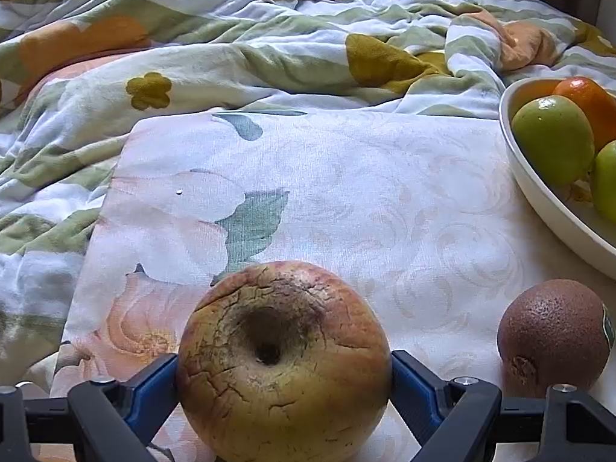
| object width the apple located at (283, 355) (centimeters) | 6.3 |
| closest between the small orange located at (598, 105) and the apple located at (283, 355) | apple |
